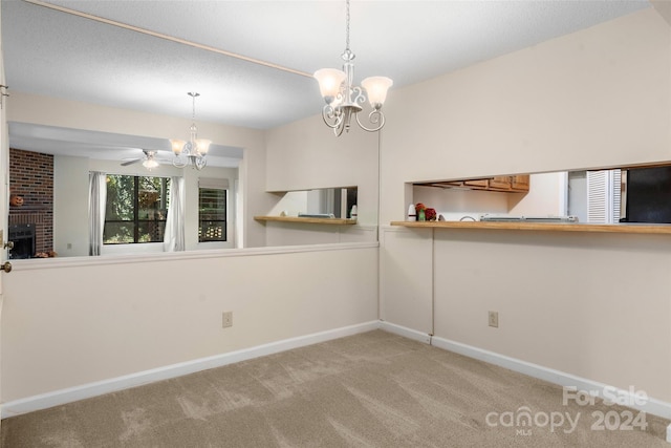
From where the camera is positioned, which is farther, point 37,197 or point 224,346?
point 224,346

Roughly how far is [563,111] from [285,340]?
2.66 metres

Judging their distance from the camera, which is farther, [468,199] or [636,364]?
[468,199]

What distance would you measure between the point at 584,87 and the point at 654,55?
1.17 ft

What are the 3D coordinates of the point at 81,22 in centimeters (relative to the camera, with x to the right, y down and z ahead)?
(-159, -126, 242)

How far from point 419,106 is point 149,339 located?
9.24 ft

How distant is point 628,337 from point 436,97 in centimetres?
219

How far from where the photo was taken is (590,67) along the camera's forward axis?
238 centimetres

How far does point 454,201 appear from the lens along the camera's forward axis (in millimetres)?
4078

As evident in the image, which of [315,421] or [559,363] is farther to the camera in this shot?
[559,363]

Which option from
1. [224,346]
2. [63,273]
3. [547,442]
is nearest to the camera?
[547,442]

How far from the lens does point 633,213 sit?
237 cm

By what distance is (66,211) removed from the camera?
2.58 meters

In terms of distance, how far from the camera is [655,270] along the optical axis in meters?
2.18

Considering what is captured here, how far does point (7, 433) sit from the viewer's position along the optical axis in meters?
1.99

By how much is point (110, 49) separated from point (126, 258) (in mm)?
1460

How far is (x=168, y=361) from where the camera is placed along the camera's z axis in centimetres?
268

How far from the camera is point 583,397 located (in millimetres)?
2410

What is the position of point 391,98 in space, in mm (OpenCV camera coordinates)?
(528, -1185, 3637)

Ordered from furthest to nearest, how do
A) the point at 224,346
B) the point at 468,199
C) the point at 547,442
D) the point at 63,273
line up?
the point at 468,199
the point at 224,346
the point at 63,273
the point at 547,442

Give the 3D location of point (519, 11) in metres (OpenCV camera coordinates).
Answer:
(1.06, -1.22, 2.22)

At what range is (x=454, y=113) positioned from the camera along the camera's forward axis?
315 centimetres

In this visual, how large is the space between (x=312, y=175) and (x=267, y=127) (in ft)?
2.47
